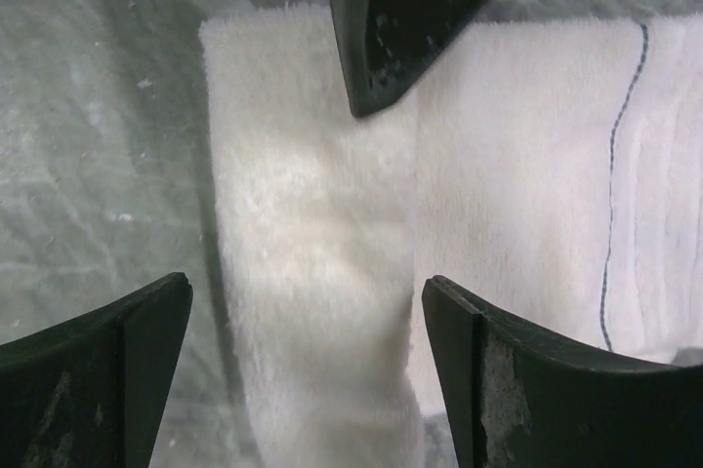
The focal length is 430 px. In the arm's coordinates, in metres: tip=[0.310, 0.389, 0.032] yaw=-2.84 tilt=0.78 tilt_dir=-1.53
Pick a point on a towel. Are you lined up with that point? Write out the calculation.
Towel: at (528, 184)
Going straight down, the gripper lands at: (305, 285)
Error right in the picture ≈ 0.089 m
Error up in the picture ≈ 0.035 m
Picture right, in the arm's axes = (cos(yaw), sin(yaw)) = (cos(-2.84), sin(-2.84)) = (-0.955, -0.297)
Picture up, in the arm's axes = (-sin(yaw), cos(yaw)) = (0.297, -0.955)
Move = error right * picture right + error up * picture up = 0.089 * (-0.955, -0.297) + 0.035 * (0.297, -0.955) = (-0.075, -0.060) m
Target = tip + move = (0.310, 0.389) + (-0.075, -0.060) = (0.235, 0.329) m
Distance to move = sqrt((-0.075)^2 + (-0.060)^2) = 0.096 m
Lined up (within 0.02 m)? 0.096 >= 0.02, so no
